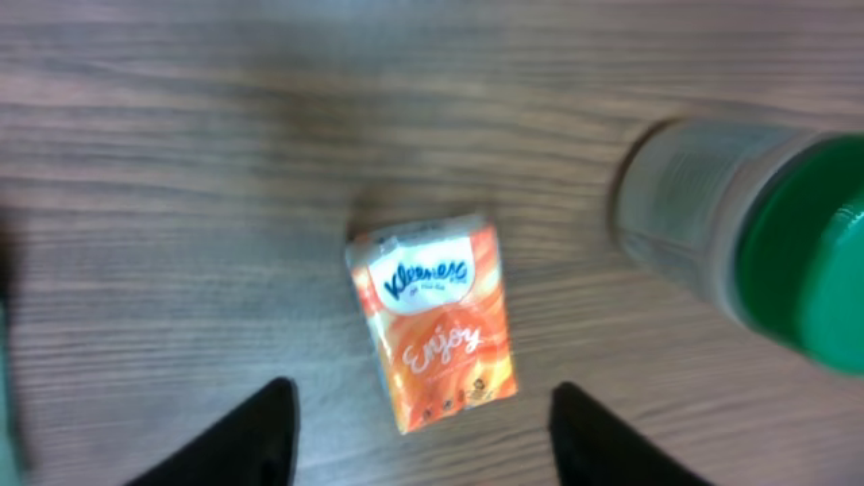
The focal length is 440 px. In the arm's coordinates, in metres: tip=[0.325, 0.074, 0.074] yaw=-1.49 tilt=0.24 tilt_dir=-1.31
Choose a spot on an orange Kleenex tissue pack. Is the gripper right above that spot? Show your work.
Orange Kleenex tissue pack: pixel (436, 320)
Going straight down, the gripper lands at: (389, 284)
Gap right in the picture ≈ 0.016 m
Gap up in the picture ≈ -0.015 m
Picture right, in the arm's axes = (cos(yaw), sin(yaw)) = (cos(-1.49), sin(-1.49)) = (0.081, -0.997)
Picture up, in the arm's axes = (-sin(yaw), cos(yaw)) = (0.997, 0.081)
Move = gap right · picture right + gap up · picture up = 0.016 · (0.081, -0.997) + (-0.015) · (0.997, 0.081) = (-0.014, -0.017) m
New position = tip + move = (0.325, 0.074) + (-0.014, -0.017) = (0.311, 0.057) m
Length of the move = √((-0.014)² + (-0.017)²) = 0.022 m
Lined up (within 0.02 m)? 0.022 ≥ 0.02, so no
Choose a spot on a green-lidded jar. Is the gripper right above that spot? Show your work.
Green-lidded jar: pixel (758, 243)
Going straight down, the gripper lands at: (389, 284)
Gap right in the picture ≈ 0.099 m
Gap up in the picture ≈ 0.022 m
Picture right, in the arm's axes = (cos(yaw), sin(yaw)) = (cos(-1.49), sin(-1.49)) = (0.081, -0.997)
Picture up, in the arm's axes = (-sin(yaw), cos(yaw)) = (0.997, 0.081)
Move = gap right · picture right + gap up · picture up = 0.099 · (0.081, -0.997) + 0.022 · (0.997, 0.081) = (0.030, -0.097) m
New position = tip + move = (0.325, 0.074) + (0.030, -0.097) = (0.355, -0.023) m
Length of the move = √(0.030² + (-0.097)²) = 0.102 m
Lined up (within 0.02 m)? 0.102 ≥ 0.02, so no
